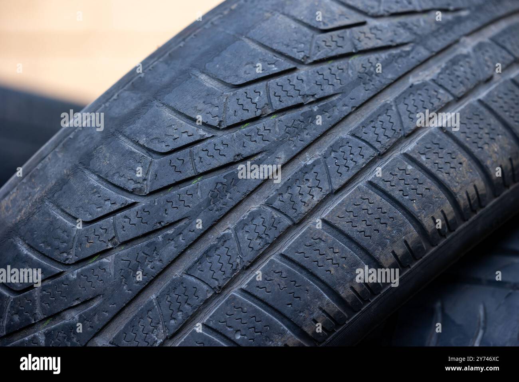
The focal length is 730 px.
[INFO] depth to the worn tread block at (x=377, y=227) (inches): 12.7
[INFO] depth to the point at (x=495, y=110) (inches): 13.5
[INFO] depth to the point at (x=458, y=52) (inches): 13.6
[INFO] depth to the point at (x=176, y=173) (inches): 12.6
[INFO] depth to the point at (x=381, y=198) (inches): 12.7
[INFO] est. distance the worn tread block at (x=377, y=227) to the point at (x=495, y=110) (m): 0.082
